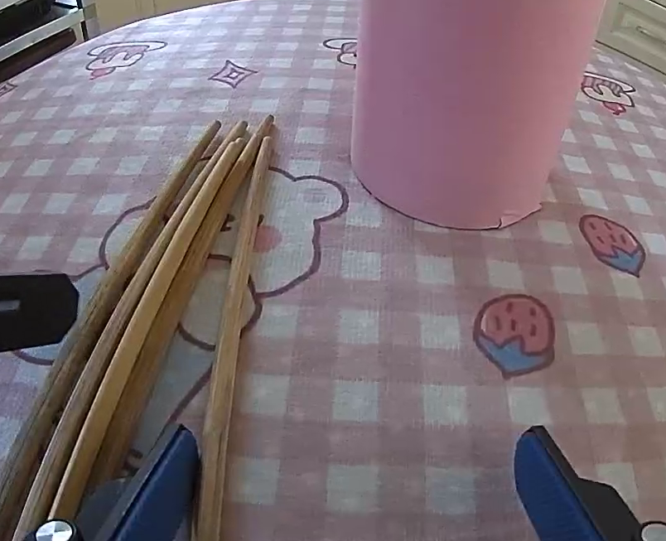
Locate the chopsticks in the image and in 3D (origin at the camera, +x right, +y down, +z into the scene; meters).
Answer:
(191, 258), at (-0.044, -0.004, 0.156)

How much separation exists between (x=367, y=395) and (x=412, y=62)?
0.315ft

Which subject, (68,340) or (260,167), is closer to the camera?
(68,340)

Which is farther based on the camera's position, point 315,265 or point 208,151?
point 208,151

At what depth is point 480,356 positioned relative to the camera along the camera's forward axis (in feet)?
0.462

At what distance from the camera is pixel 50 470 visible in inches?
4.14

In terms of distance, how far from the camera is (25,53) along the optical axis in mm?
711

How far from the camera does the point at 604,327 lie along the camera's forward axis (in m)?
0.149

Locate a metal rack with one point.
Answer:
(16, 1)

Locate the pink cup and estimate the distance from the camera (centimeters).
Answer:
[473,68], 13.3 centimeters

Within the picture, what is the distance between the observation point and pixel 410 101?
151 mm

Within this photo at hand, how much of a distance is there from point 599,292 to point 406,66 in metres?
0.098

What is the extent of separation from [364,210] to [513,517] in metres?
0.113

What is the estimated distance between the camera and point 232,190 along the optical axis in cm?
17.9

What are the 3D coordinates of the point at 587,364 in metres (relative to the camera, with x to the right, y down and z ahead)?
(0.077, 0.028, 0.139)

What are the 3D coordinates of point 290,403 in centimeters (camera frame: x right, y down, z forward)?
(-1.1, 3.4, 13.0)

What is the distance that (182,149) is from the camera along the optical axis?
0.205 meters

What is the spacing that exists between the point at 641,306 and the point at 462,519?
0.332 ft

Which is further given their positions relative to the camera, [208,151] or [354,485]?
[208,151]

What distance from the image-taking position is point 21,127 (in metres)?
0.223
